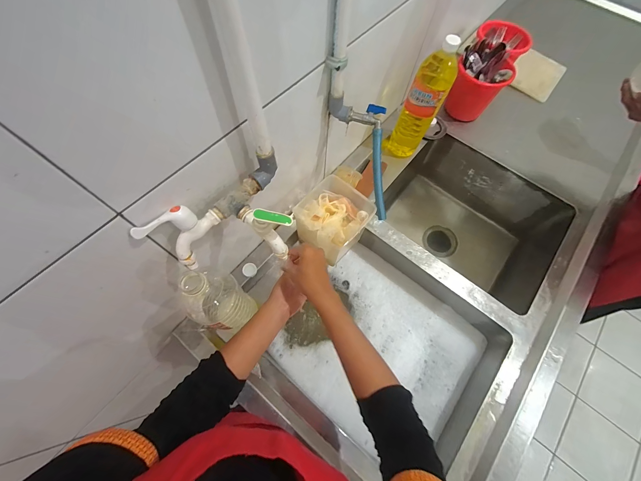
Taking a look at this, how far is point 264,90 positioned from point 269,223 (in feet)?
0.61

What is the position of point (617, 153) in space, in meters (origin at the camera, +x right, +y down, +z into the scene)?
(0.961, -0.280, 0.871)

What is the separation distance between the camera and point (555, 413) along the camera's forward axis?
4.392ft

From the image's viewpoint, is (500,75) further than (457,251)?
No

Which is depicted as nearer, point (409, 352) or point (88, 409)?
point (88, 409)

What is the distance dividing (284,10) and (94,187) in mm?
304

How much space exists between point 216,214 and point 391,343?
557mm

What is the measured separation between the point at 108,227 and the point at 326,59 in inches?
15.76

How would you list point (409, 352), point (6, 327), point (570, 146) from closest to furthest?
1. point (6, 327)
2. point (409, 352)
3. point (570, 146)

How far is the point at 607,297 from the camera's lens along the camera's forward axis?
0.69m

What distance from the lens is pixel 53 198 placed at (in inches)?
9.60

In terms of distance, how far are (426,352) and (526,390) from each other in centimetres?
21.0

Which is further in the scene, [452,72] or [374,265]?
[374,265]

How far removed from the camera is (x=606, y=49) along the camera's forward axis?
129.8 centimetres

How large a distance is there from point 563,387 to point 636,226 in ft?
3.84

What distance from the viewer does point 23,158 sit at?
0.21 m

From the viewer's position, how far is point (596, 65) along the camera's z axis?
1343mm

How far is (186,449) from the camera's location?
0.27 m

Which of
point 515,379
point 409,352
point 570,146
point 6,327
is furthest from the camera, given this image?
point 570,146

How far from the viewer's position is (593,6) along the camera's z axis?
1.26 metres

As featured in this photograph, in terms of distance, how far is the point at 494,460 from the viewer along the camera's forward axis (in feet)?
1.71

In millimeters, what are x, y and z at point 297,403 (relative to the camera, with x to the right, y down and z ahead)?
(-48, 343, 566)

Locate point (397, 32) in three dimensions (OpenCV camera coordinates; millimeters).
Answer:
(162, -440, 571)
